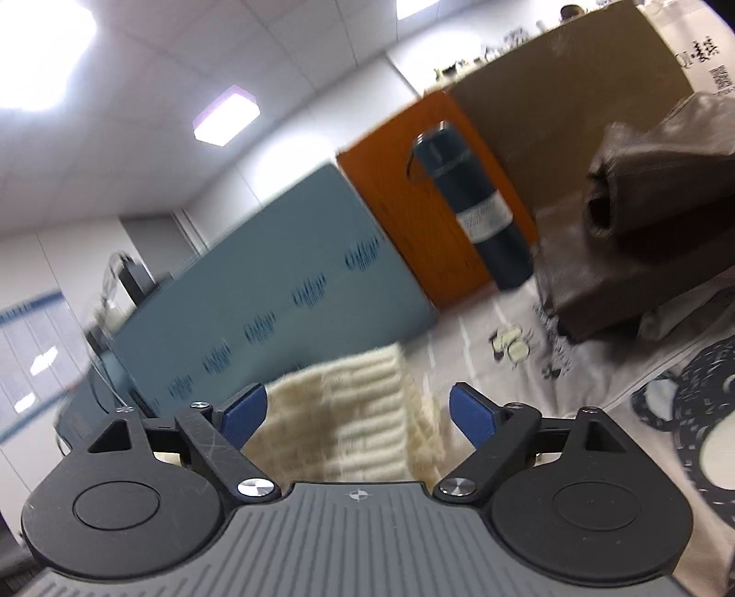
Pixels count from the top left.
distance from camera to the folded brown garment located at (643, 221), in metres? Somewhere near 0.132 m.
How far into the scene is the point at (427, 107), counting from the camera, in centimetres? Somewhere near 42.8 cm.
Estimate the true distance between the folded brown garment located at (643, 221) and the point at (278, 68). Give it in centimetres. Roughly 336.2 cm in a straight line.
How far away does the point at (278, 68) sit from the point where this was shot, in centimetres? Around 257.3 cm.
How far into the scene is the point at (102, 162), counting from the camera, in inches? The camera is 80.9 in from the point at (102, 162).
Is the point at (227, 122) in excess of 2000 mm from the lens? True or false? True
